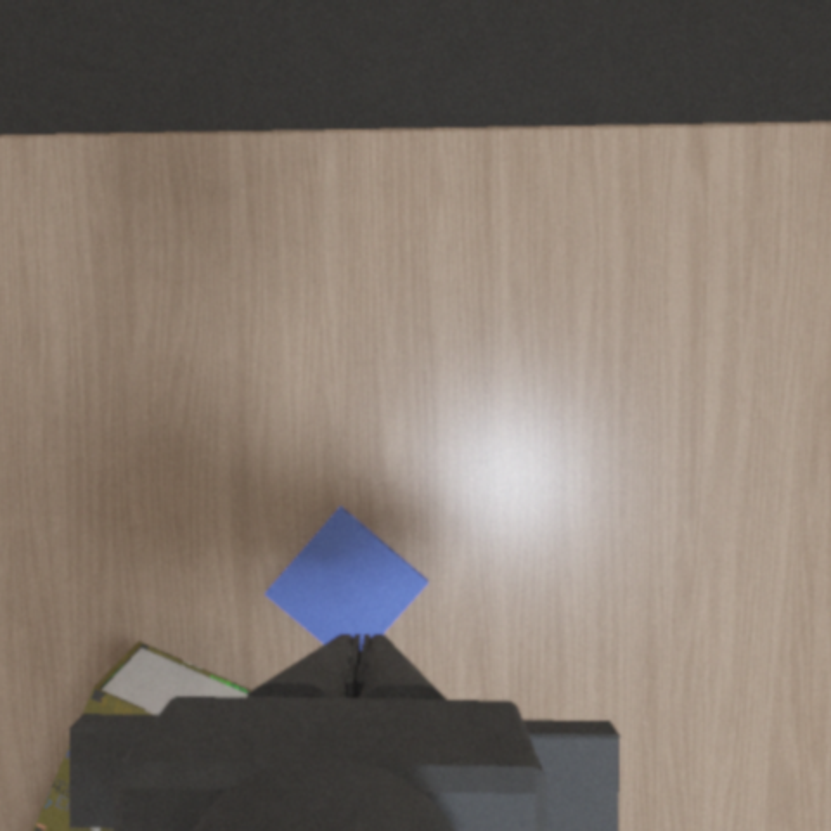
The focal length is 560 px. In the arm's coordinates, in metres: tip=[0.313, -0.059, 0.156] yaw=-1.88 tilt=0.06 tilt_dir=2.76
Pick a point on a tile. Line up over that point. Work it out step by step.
Tile: at (347, 582)
Where the gripper would land: (372, 577)
Offset right in the picture ≈ -0.011 m
Offset up in the picture ≈ -0.002 m
Picture right, in the arm's axes = (cos(yaw), sin(yaw)) = (cos(-1.88), sin(-1.88)) = (-0.304, -0.953)
Picture up, in the arm's axes = (-sin(yaw), cos(yaw)) = (0.953, -0.304)
Move = offset right × picture right + offset up × picture up = -0.011 × (-0.304, -0.953) + (-0.002) × (0.953, -0.304) = (0.001, 0.011) m
New position = tip + move = (0.313, -0.059) + (0.001, 0.011) = (0.314, -0.048) m
Length of the move = √(0.001² + 0.011²) = 0.011 m
Lined up already (within 0.02 m)? 0.011 < 0.02, so yes
